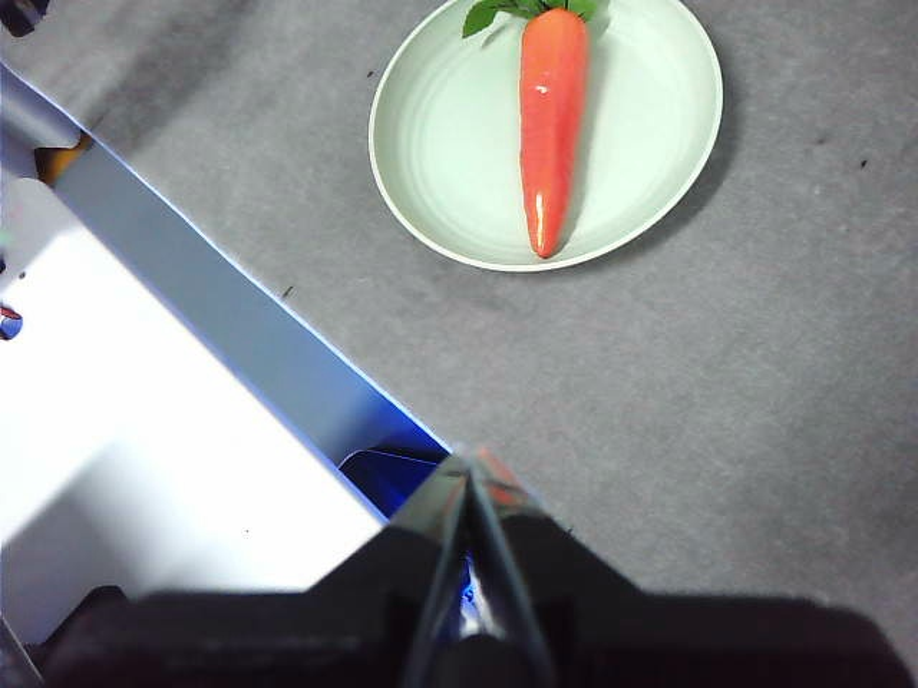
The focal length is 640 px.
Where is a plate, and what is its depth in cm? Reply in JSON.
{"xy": [445, 115], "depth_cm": 40.5}
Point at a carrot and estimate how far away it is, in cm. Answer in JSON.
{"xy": [555, 39], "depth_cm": 35.5}
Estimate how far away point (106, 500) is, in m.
0.377
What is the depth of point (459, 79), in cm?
41.0
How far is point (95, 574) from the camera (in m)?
0.367
